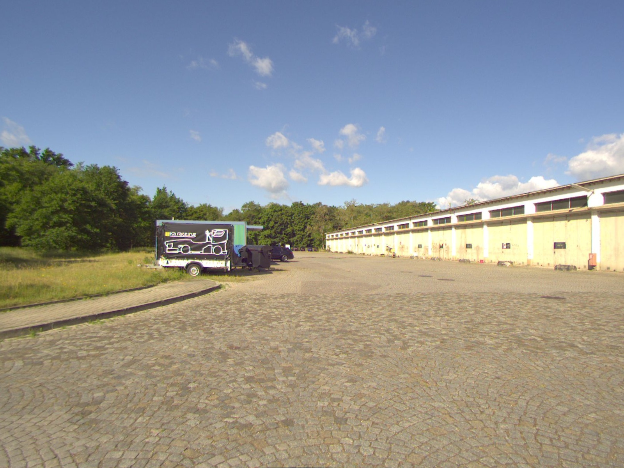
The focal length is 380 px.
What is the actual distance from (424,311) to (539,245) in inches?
1036

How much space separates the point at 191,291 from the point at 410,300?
643cm

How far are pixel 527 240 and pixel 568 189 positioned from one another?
17.6 ft

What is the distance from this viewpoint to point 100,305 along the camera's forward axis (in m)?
8.73

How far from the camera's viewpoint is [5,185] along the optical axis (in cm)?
5464

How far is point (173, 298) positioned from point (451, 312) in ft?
23.7

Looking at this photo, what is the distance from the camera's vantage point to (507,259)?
1203 inches

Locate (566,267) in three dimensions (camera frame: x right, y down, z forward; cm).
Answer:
(1592, 203, 2449)

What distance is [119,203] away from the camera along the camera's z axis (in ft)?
189

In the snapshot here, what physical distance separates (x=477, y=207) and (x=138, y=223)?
196 feet

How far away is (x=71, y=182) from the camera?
4235 cm

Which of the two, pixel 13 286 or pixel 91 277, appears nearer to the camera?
pixel 13 286

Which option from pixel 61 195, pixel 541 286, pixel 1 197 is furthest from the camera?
pixel 1 197

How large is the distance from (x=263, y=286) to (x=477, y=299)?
667 centimetres

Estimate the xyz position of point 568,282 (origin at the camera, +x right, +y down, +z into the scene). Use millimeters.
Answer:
(10736, 1940, 16432)

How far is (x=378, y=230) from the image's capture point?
68.2m

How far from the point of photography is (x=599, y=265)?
989 inches

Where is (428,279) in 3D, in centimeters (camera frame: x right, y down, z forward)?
(501, 188, 1666)

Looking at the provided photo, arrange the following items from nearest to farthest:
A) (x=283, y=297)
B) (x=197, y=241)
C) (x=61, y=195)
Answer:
(x=283, y=297) → (x=197, y=241) → (x=61, y=195)

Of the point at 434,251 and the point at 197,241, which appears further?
the point at 434,251

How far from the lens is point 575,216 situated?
26992 mm

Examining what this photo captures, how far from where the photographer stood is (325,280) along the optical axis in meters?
15.3
